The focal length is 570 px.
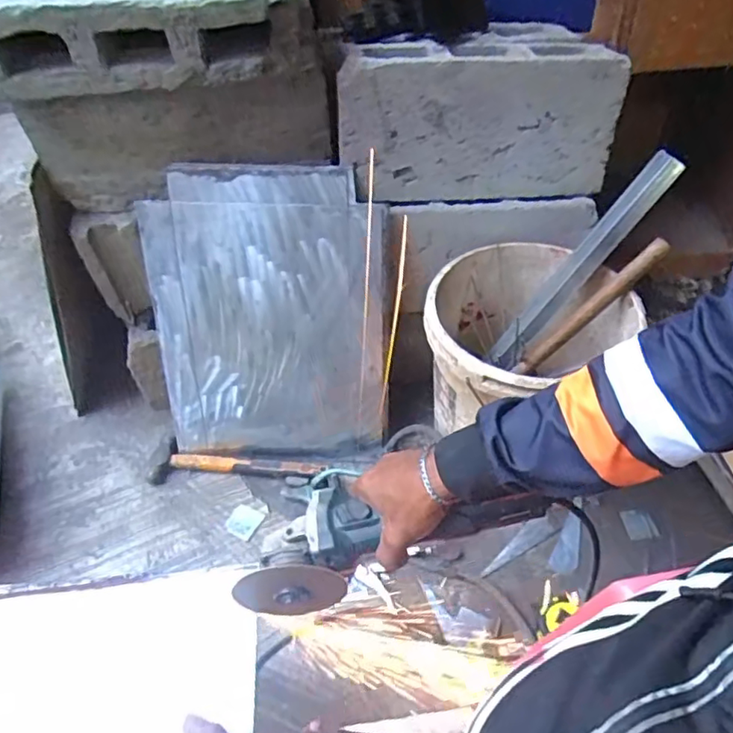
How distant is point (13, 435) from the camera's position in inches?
42.69

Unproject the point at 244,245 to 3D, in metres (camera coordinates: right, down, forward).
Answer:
(-0.176, -0.181, 0.867)

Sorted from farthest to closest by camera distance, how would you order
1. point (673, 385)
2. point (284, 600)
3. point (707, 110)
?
point (707, 110), point (284, 600), point (673, 385)

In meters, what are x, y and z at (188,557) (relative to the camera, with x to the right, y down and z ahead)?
(-0.268, 0.292, 0.911)

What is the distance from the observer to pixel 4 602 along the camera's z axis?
0.57 m

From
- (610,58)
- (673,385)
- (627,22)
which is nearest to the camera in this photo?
(673,385)

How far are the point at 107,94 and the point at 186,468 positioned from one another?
23.02 inches

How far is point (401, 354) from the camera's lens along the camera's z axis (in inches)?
40.09

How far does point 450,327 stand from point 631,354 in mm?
524

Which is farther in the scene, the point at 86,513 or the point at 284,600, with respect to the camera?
the point at 86,513

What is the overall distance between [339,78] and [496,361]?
45.7 cm

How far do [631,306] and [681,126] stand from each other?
1.851 feet

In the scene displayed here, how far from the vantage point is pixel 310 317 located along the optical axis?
0.90 metres

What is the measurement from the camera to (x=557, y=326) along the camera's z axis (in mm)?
835

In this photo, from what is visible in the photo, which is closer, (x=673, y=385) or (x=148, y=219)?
(x=673, y=385)

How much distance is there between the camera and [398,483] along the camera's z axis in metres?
0.48

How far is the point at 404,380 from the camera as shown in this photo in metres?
1.03

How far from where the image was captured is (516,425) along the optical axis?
0.43 meters

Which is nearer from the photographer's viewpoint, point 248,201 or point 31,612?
point 31,612

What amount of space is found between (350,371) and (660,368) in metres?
0.61

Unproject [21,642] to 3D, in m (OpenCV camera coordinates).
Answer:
(-0.307, 0.248, 0.547)

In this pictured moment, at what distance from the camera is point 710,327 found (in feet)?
1.13

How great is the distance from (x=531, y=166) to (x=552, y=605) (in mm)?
633
